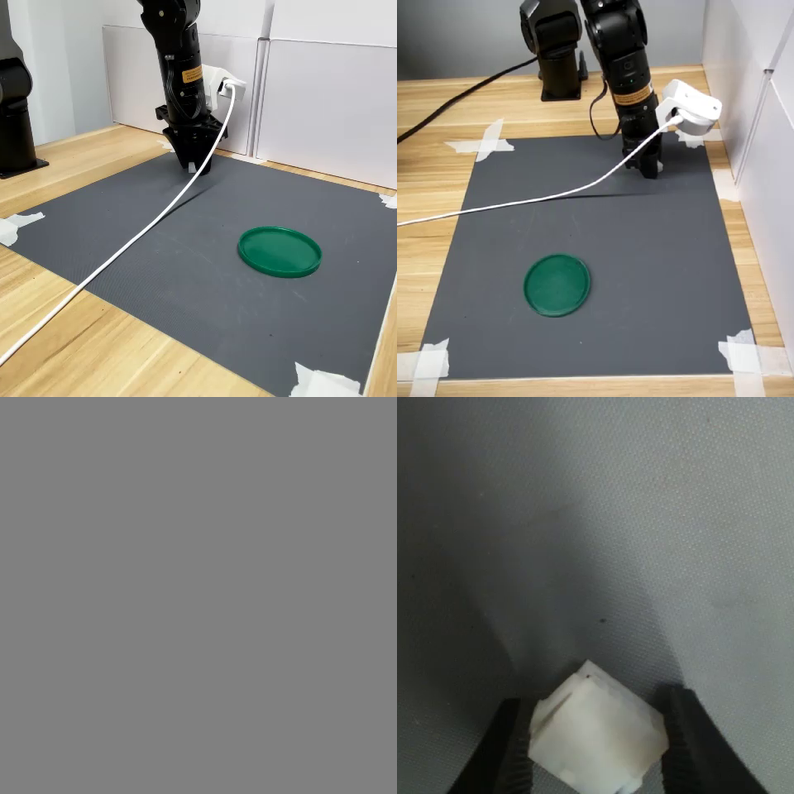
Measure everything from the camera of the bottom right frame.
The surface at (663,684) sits 12.3 centimetres from the camera.
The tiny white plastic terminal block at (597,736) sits 11.2 centimetres from the camera.
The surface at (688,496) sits 11.1 centimetres from the camera.
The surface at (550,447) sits 10.7 centimetres from the camera.
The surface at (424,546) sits 11.2 centimetres from the camera.
